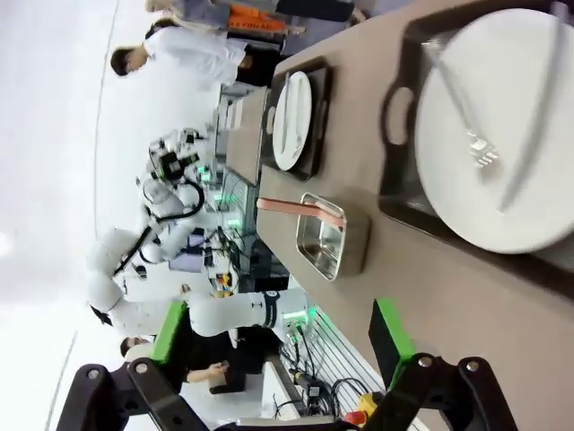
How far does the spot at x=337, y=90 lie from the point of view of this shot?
Estimated at 0.647 metres.
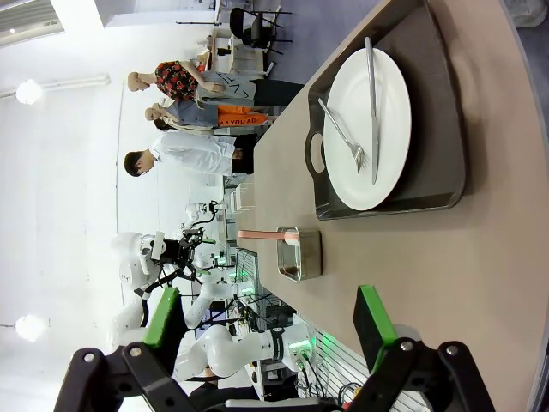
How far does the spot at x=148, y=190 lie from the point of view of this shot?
Estimated at 4.112 metres.
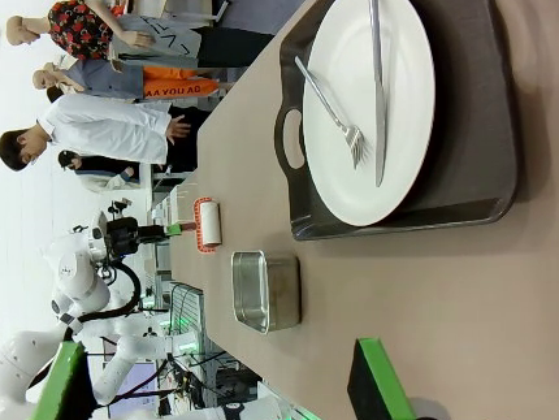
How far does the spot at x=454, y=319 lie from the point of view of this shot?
Estimated at 0.396 metres.
